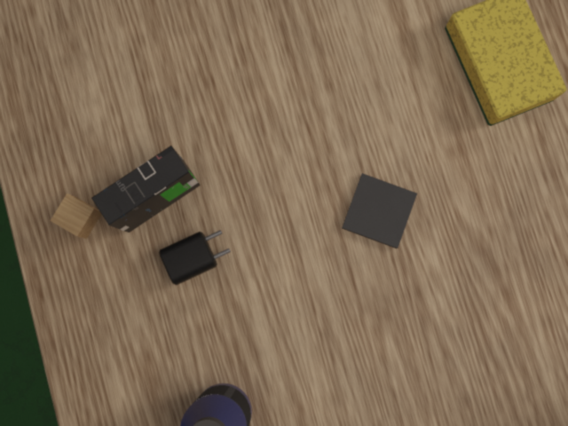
distance from camera to the tile near <379, 210>?
Options: 10.0 cm | 18.7 cm | 66.0 cm | 35.1 cm
Answer: 66.0 cm
Could you tell me how far apart the plug near <190, 256> and the sponge near <504, 59> really are?
Options: 8.1 cm | 16.8 cm | 34.5 cm
Answer: 34.5 cm
Where along the depth axis is the plug near <190, 256>, counting from the camera?
Options: 117.7 cm | 215.8 cm | 64.2 cm | 35.0 cm
Answer: 64.2 cm
i need the depth for the point at <163, 80>
Options: 68.7 cm | 96.4 cm
Answer: 68.7 cm
